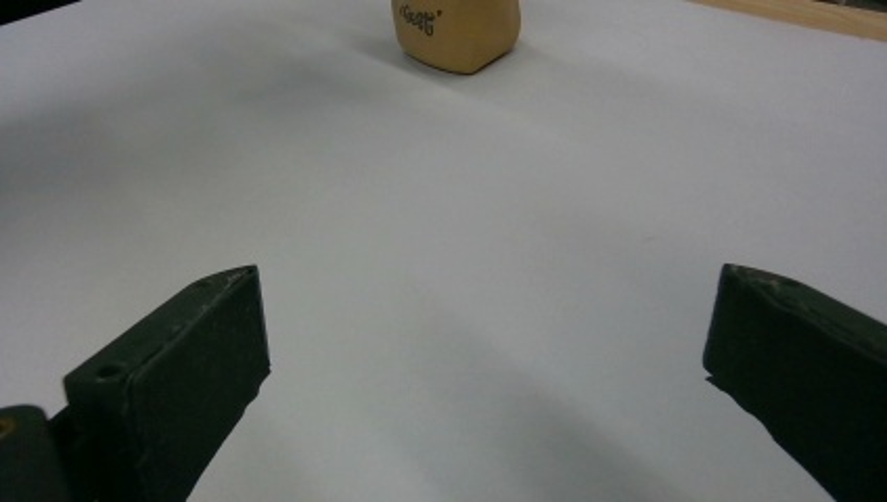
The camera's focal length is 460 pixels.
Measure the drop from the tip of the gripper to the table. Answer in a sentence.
The tips are 54 millimeters up.
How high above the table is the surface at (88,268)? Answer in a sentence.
It's 0 millimeters up.
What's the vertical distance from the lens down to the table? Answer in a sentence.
The camera is at 145 millimeters.
